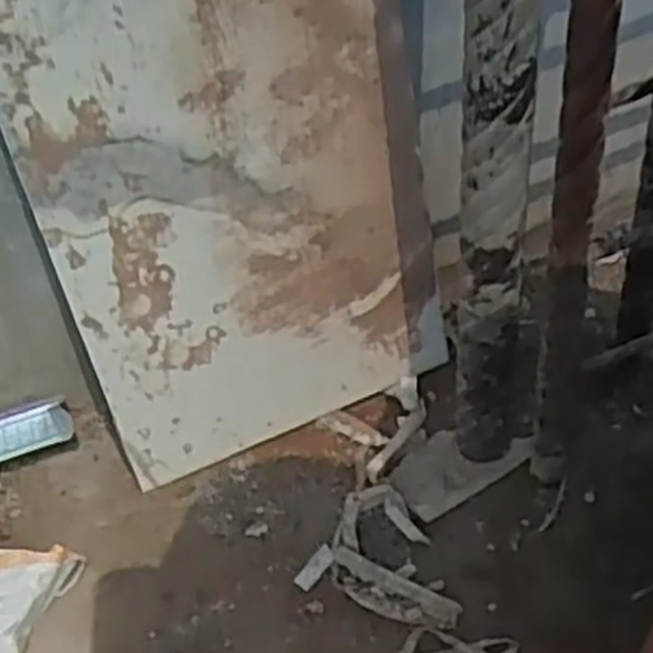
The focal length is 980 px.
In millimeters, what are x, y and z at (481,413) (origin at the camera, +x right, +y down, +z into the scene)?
(111, 63, 704)

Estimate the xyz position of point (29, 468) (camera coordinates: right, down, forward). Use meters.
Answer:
(-0.230, 0.110, 0.737)

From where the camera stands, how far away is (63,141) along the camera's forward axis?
597mm

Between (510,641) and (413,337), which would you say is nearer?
(510,641)

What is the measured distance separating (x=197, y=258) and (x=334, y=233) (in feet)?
0.336

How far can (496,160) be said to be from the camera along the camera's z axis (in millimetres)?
581

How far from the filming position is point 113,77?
0.597 m

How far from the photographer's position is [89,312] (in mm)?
645

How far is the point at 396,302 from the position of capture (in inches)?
29.53

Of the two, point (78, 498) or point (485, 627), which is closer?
point (485, 627)

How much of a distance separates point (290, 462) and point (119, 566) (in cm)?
15.2

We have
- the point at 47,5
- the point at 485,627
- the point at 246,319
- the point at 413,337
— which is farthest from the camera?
the point at 413,337

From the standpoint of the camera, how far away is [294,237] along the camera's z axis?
2.261ft

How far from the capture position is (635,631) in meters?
0.624

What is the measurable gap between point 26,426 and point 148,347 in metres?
0.119

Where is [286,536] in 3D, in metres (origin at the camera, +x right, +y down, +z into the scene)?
(-0.028, 0.150, 0.687)

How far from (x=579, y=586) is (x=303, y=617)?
0.186m

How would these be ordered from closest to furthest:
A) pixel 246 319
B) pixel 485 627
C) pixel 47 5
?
pixel 47 5 < pixel 485 627 < pixel 246 319

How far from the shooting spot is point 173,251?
0.655 meters

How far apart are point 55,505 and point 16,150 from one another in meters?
0.270

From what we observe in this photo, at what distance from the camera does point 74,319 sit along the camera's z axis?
0.646 meters

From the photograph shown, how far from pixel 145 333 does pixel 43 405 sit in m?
0.110

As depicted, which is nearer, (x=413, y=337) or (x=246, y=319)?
(x=246, y=319)
